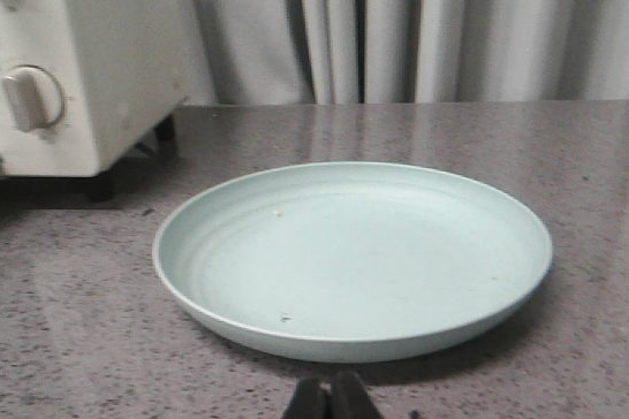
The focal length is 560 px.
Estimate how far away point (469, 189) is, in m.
0.349
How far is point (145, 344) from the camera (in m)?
0.256
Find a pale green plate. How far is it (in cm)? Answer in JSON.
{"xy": [316, 261], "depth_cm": 31.1}
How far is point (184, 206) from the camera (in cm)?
32.2
